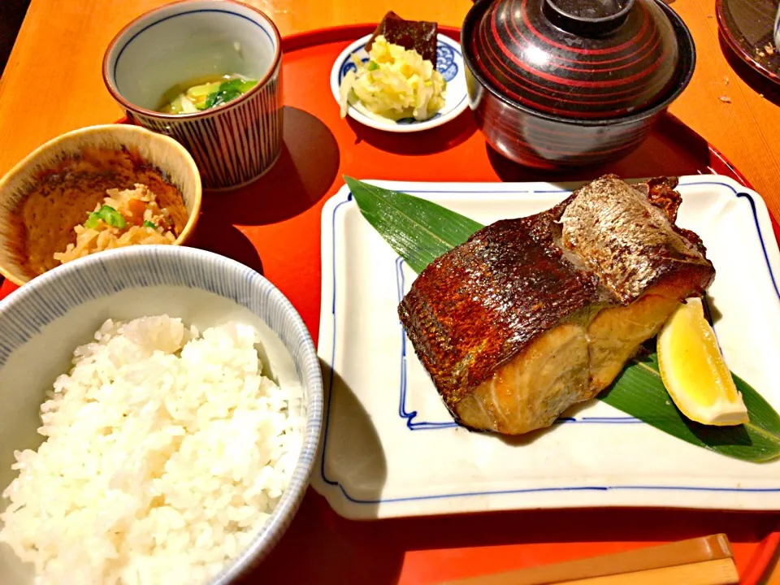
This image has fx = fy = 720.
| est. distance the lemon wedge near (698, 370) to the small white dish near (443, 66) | 23.8 centimeters |
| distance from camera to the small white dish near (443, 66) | 44.2 centimeters |
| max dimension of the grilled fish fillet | 12.6 centimeters |
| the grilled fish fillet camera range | 30.8 centimeters |
